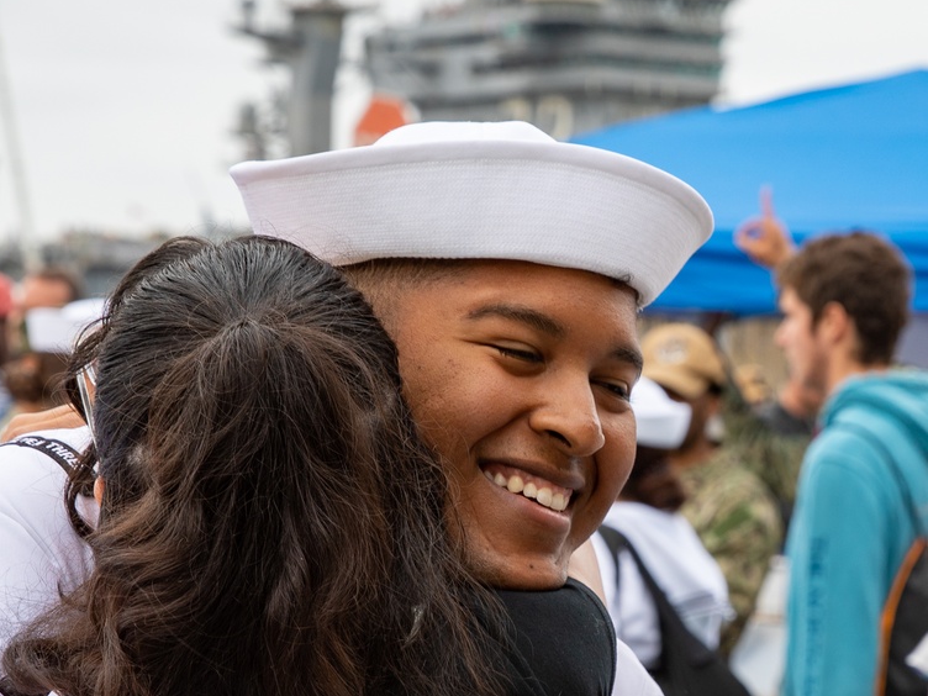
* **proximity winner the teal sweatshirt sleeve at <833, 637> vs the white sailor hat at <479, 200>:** the white sailor hat
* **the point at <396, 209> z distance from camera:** 1.62 m
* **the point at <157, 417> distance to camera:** 1.46 m
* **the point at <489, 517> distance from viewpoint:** 1.61 m
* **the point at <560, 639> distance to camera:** 1.58 m
